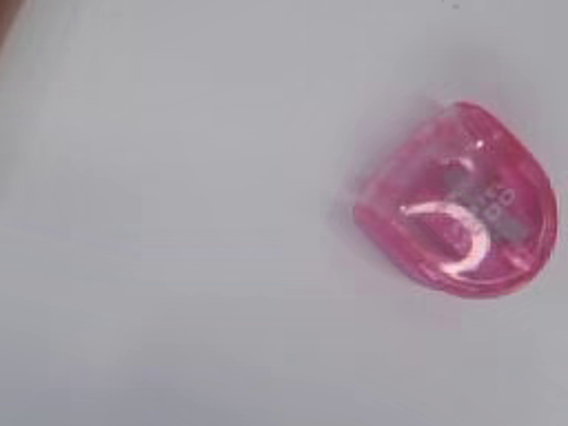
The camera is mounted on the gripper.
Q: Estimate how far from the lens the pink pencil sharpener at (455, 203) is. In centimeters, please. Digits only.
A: 24.2
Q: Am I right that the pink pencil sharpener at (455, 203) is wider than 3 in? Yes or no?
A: no
